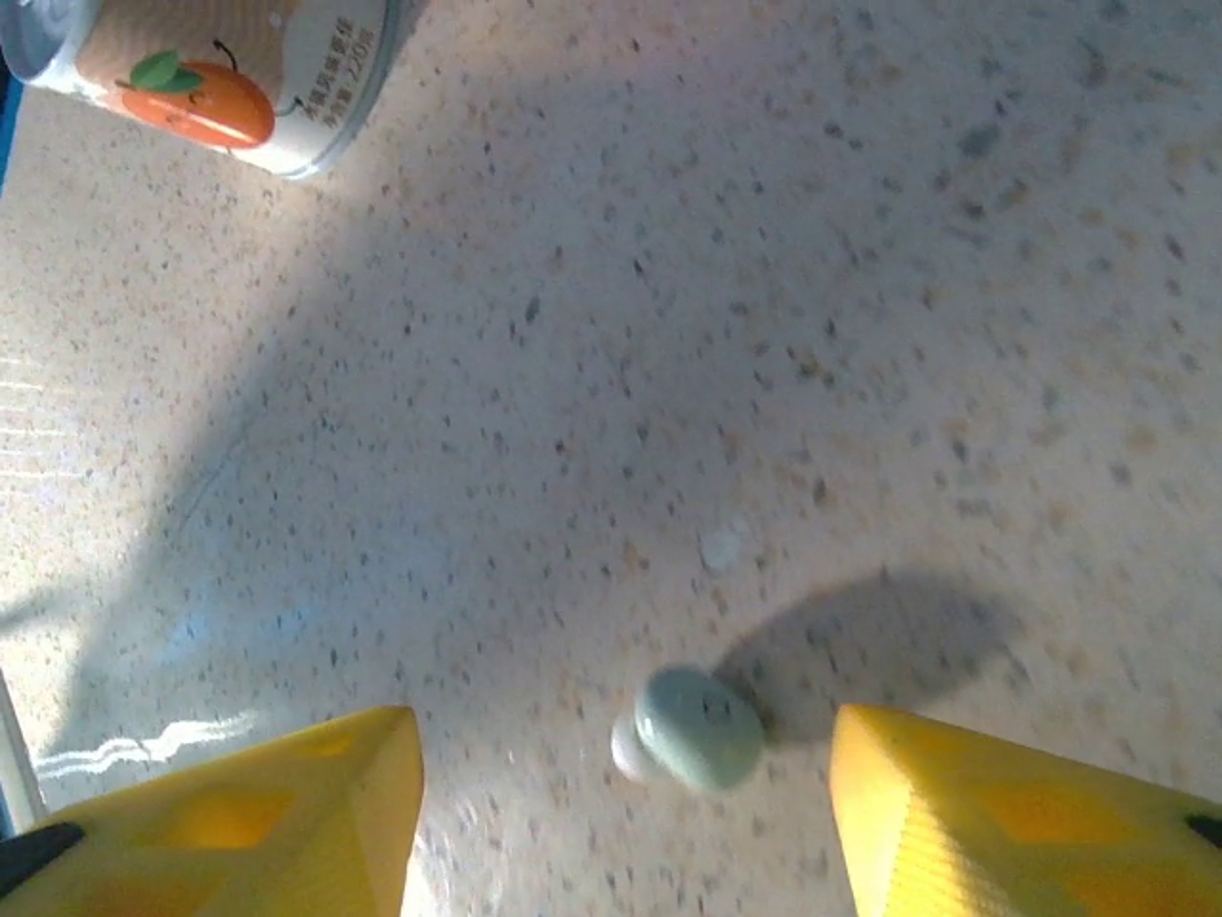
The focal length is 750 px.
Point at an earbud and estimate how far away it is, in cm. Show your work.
Location: (701, 726)
Edges: (680, 782), (699, 671)
Span in pixels = sqrt((699 - 680)^2 + (782 - 671)^2) = 113 px
Physical span: about 1.7 cm
Distance = focal length * physical span / span in pixels = 750 * 1.7 / 113 = 11.3 cm
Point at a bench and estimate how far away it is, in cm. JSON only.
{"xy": [821, 287], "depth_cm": 11.7}
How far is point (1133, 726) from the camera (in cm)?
9.0
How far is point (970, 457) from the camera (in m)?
0.103
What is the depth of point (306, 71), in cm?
17.9
